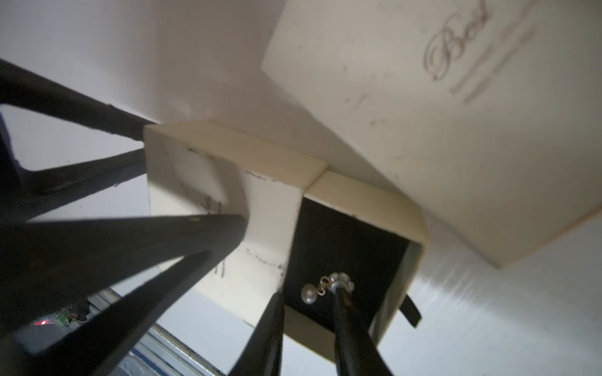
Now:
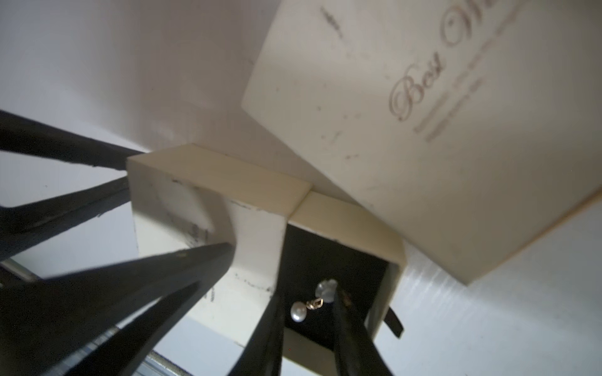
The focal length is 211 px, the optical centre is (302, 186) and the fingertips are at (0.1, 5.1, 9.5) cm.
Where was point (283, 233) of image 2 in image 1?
[298, 207]
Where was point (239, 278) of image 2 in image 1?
[251, 254]
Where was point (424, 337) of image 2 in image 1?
[441, 330]
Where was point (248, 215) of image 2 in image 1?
[263, 187]
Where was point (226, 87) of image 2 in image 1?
[244, 60]
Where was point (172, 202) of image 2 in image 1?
[187, 173]
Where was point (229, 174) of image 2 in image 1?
[245, 149]
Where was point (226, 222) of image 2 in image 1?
[240, 194]
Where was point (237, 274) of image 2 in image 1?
[248, 249]
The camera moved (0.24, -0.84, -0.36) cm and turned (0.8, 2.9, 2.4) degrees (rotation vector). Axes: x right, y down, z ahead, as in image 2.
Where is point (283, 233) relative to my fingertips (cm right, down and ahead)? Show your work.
Same point in image 1: (298, 207)
Lens distortion: small
With the camera's turn undone = (298, 207) rotated by (-0.8, -2.9, -2.4) degrees = (288, 210)
Shift in y = 210 - 233 = -23 px
Pixels from centre = 210 - 186 = 24 px
Depth = (focal length × move down - pixels from centre × move ahead) / shift = (211 × (-0.84) - 24 × (-0.36)) / (-23) = (-177.24 - (-8.64)) / (-23) = -168.6 / (-23) = 7.3 cm
Right of the camera = (x - centre x) × depth / focal length = (283 - 302) × 7.3 / 211 = -0.7 cm
Down from the camera = (y - centre y) × depth / focal length = (233 - 186) × 7.3 / 211 = 1.6 cm
Offset = (right, down, depth) - fingertips = (-0.7, 1.6, 7.3) - (0.1, 5.1, 9.5) = (-0.8, -3.5, -2.2) cm
Between the fingers? no
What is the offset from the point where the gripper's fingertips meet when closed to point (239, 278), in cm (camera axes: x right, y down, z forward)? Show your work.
Same point in image 1: (251, 254)
Lens distortion: small
With the camera's turn undone = (251, 254) rotated by (-0.8, -2.9, -2.4) degrees = (242, 261)
Shift in y = 261 - 278 = -17 px
Pixels from centre = 261 - 186 = 75 px
Depth = (focal length × move down - pixels from centre × move ahead) / shift = (211 × (-0.84) - 75 × (-0.36)) / (-17) = (-177.24 - (-27)) / (-17) = -150.24 / (-17) = 8.8 cm
Right of the camera ≈ -2.6 cm
Down from the camera ≈ 3.6 cm
Offset = (right, down, depth) - fingertips = (-2.6, 3.6, 8.8) - (0.1, 5.1, 9.5) = (-2.7, -1.5, -0.7) cm
Between the fingers? maybe
